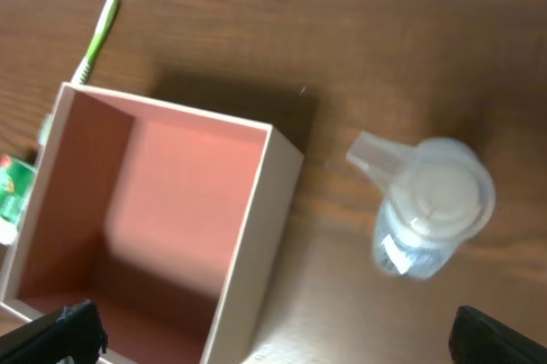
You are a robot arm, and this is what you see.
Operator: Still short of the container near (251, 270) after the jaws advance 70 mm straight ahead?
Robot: yes
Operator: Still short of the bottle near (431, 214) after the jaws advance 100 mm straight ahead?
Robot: no
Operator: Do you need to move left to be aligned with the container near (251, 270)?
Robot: yes
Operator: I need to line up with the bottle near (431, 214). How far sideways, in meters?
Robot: 0.072 m right
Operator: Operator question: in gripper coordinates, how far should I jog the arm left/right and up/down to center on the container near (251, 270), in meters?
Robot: 0.016 m left, 0.088 m down
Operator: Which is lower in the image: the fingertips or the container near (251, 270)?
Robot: the fingertips
